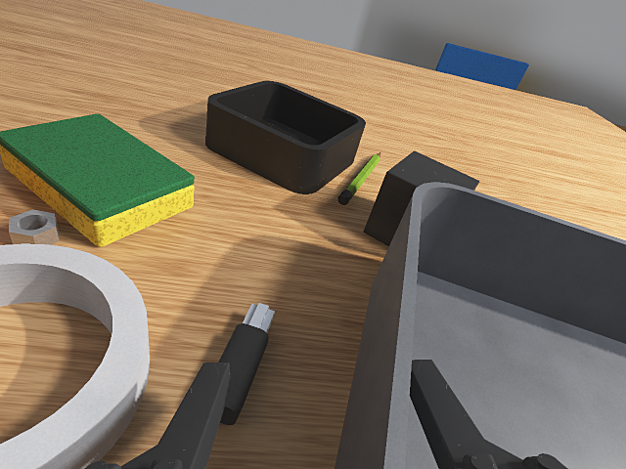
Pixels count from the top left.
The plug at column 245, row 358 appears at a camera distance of 158 mm.
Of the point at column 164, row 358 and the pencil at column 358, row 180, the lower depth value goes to the point at column 164, row 358.
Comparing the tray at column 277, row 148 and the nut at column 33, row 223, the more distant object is the tray.
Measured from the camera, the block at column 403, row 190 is 240 mm away.
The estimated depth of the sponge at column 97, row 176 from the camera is 213 mm.
